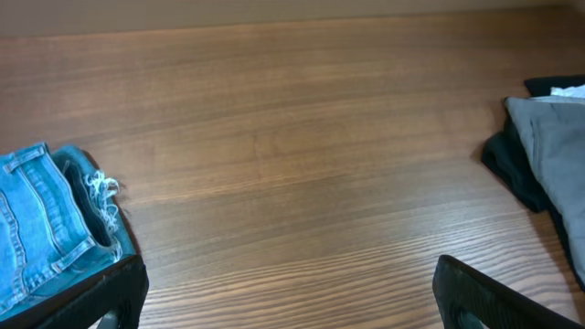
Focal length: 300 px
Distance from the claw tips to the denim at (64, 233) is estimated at 0.378 m.
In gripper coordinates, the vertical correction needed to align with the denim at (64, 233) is 0.156 m down.
